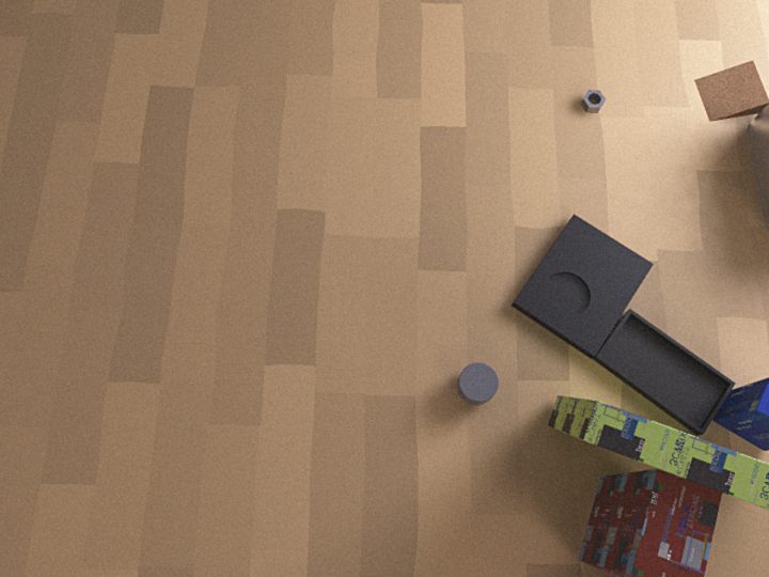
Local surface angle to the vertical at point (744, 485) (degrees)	79
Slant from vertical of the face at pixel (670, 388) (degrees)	90
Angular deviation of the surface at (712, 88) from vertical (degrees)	69
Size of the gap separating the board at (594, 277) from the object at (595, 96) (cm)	11.4
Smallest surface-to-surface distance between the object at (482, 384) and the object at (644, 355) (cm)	8.9
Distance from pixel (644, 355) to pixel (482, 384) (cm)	14.9
